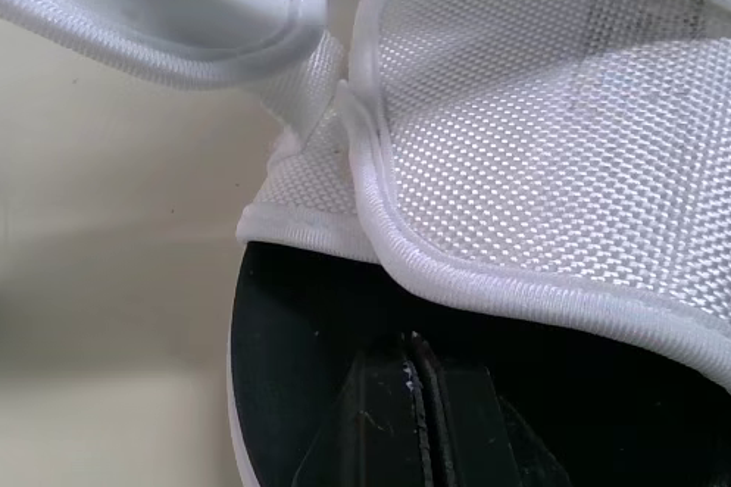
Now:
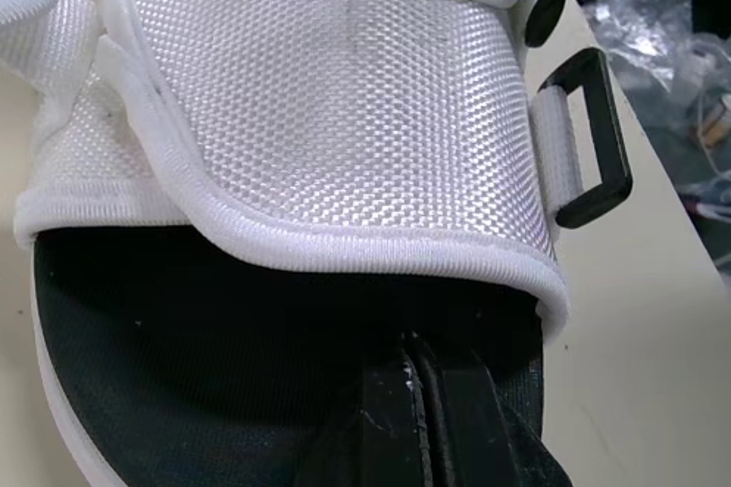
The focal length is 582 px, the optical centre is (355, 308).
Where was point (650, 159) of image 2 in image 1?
out of view
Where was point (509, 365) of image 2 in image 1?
on the gripper
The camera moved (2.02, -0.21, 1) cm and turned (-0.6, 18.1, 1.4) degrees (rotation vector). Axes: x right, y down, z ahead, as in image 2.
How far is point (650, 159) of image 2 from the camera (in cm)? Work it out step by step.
In image 1: out of view, so can't triangulate
Depth by eye ≈ 19.9 cm
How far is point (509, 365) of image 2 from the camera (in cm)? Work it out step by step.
In image 1: it moves with the camera, so can't triangulate
Depth by eye ≈ 10.7 cm
